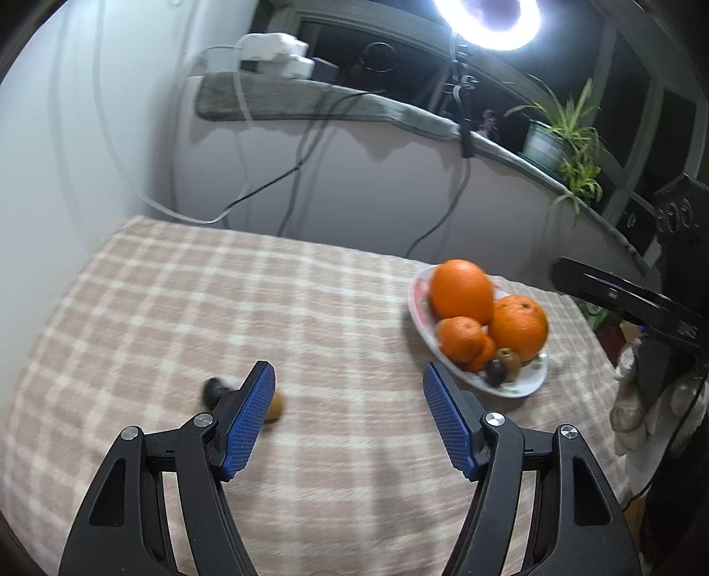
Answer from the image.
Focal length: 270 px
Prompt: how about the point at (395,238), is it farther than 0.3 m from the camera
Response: yes

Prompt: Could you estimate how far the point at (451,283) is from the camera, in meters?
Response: 0.250 m

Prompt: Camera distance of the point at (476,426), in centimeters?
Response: 7.1 cm

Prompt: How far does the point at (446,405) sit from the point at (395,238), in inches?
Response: 18.4 in

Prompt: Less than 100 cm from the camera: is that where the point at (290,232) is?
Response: yes

